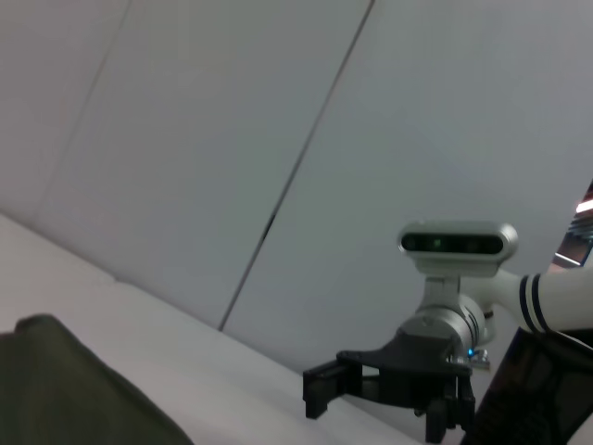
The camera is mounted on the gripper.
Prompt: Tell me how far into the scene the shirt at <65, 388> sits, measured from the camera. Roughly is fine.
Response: The shirt at <65, 388> sits about 17 inches away.

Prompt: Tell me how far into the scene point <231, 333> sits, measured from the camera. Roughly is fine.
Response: Point <231, 333> sits about 35 inches away.

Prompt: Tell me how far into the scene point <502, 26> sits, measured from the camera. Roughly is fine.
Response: Point <502, 26> sits about 32 inches away.

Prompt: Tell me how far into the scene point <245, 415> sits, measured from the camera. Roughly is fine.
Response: Point <245, 415> sits about 24 inches away.

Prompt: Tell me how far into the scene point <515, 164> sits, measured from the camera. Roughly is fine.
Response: Point <515, 164> sits about 32 inches away.

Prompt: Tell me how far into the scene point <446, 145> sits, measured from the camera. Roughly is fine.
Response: Point <446, 145> sits about 33 inches away.

